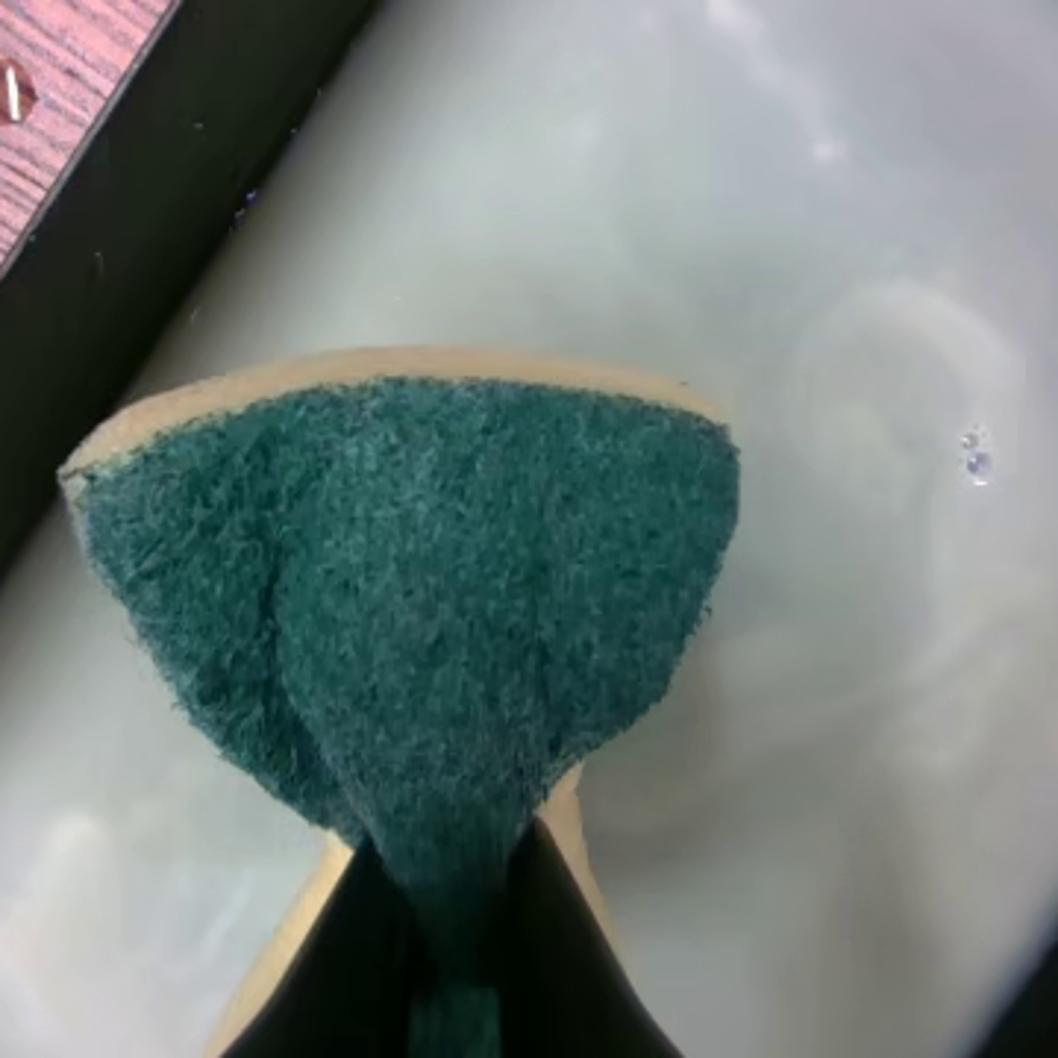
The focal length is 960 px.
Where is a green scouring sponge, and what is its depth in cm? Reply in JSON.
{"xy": [407, 530], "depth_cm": 7.5}
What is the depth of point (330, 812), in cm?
8.2
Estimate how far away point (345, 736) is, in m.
0.077
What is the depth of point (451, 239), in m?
0.145
